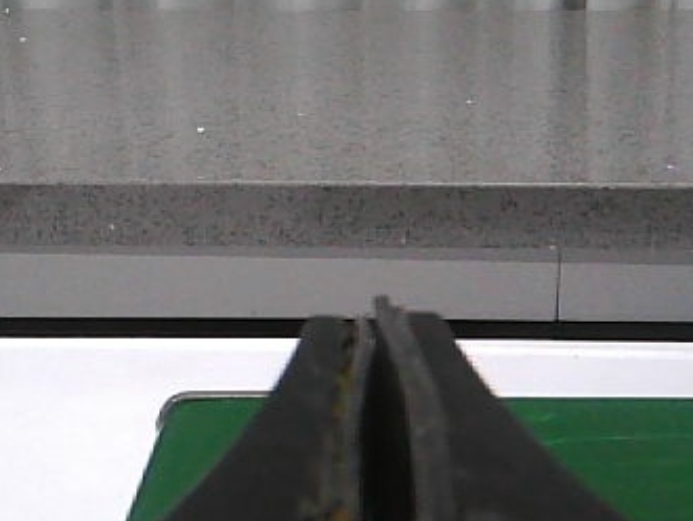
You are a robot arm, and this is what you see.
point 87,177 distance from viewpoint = 59 centimetres
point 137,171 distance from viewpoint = 60 centimetres
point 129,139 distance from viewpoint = 66 centimetres
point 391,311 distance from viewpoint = 12 centimetres
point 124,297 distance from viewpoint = 62 centimetres
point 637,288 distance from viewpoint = 60 centimetres
